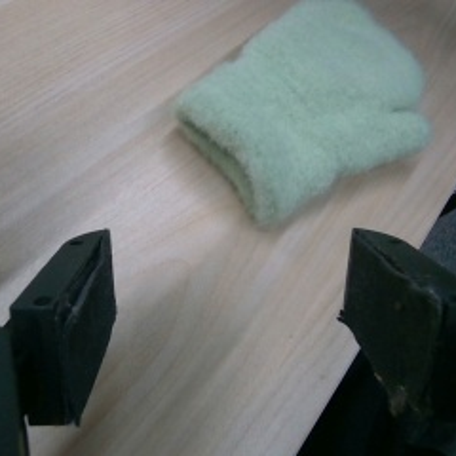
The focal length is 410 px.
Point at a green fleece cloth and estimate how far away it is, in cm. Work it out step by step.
Position in the image: (299, 114)
Opposite edges: (254, 36), (358, 172)
Size in the image = sqrt((358 - 254)**2 + (172 - 36)**2) = 171 px
Physical size ~ 6.6 cm
Depth = focal length * physical size / size in the image = 410 * 6.6 / 171 = 15.8 cm
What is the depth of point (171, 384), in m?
0.120
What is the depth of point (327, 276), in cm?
15.0
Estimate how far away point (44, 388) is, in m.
0.067
